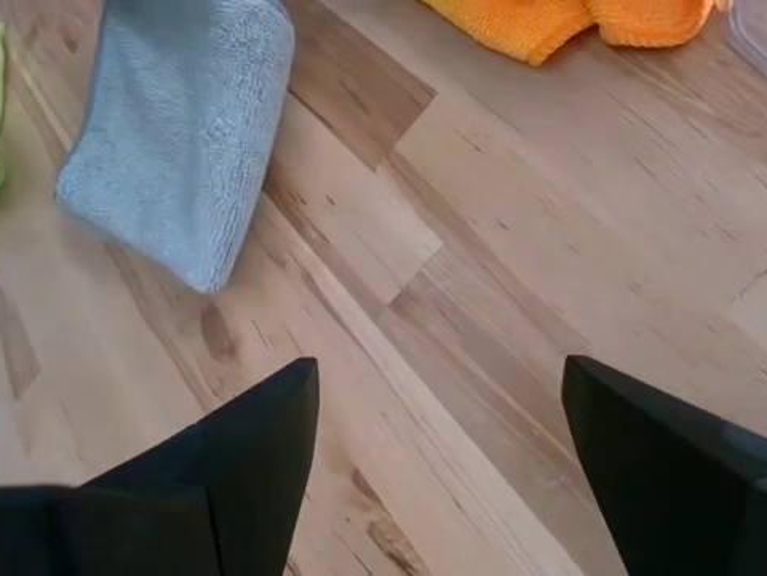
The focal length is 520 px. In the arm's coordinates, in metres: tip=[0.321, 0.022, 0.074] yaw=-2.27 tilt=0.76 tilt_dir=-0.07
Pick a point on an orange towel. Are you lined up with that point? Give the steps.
Orange towel: at (521, 26)
Spot straight below the gripper: (545, 392)
Error right in the image ≈ 0.003 m
Error up in the image ≈ 0.139 m
Image right, in the arm's axes = (cos(yaw), sin(yaw)) = (cos(-2.27), sin(-2.27)) = (-0.644, -0.765)
Image up, in the arm's axes = (-sin(yaw), cos(yaw)) = (0.765, -0.644)
Move = error right × image right + error up × image up = 0.003 × (-0.644, -0.765) + 0.139 × (0.765, -0.644) = (0.104, -0.092) m
Target = tip + move = (0.321, 0.022) + (0.104, -0.092) = (0.425, -0.070) m
Distance to move = √(0.104² + (-0.092)²) = 0.139 m
Lined up (within 0.02 m)? 0.139 ≥ 0.02, so no
